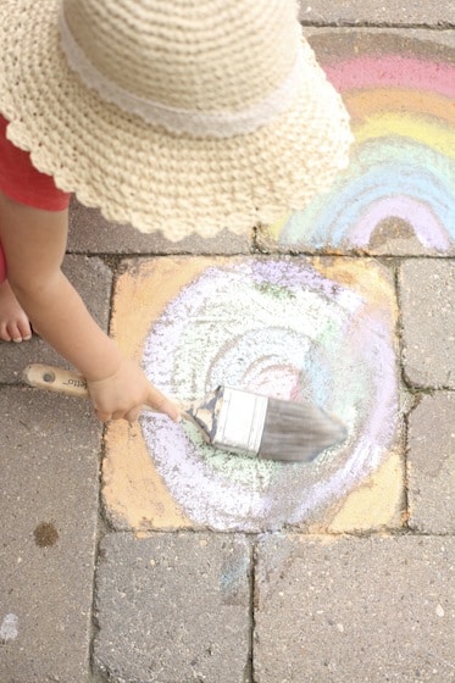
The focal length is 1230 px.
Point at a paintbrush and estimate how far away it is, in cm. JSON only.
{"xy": [233, 420], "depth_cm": 97.3}
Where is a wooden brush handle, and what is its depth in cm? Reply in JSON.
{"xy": [60, 381], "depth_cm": 95.1}
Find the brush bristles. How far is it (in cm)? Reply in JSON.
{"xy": [298, 432], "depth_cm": 98.5}
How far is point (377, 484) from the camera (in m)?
0.995
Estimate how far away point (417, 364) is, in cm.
102.9
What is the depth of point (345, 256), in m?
1.062
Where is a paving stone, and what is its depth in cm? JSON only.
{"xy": [264, 356], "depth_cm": 102.7}
